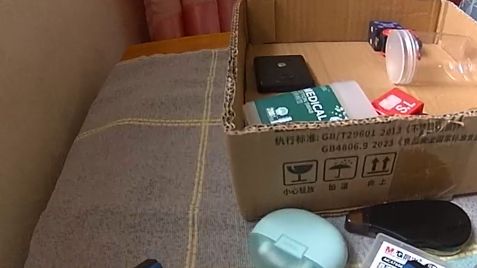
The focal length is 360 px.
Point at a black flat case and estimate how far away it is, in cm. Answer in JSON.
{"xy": [283, 73], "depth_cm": 32.2}
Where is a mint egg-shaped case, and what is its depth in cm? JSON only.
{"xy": [298, 257], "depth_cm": 20.1}
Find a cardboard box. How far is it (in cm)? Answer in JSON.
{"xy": [398, 156], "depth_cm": 21.2}
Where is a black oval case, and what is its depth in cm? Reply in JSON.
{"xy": [412, 225], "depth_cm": 22.4}
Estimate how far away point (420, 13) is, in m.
0.388
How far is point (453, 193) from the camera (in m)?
0.245
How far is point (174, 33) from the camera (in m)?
0.558
